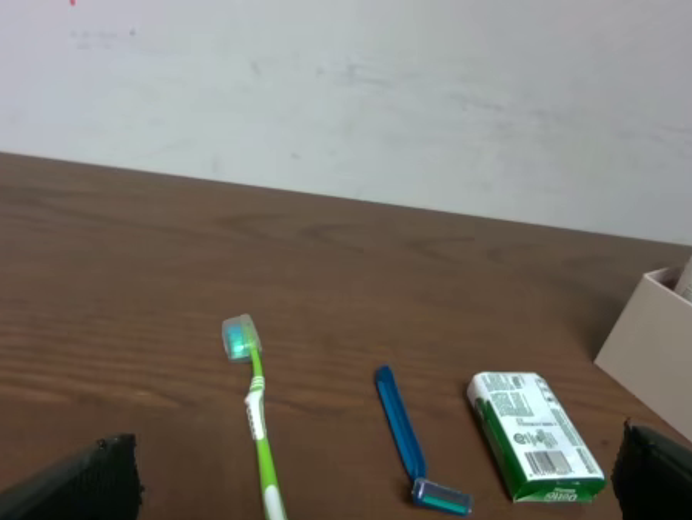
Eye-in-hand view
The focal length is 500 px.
Out of the green toothbrush located at (242,344) and the small green box located at (550,469), which one is the farther away?
Answer: green toothbrush
The small green box located at (550,469) — real length? Answer in centimeters.
Answer: 8.5
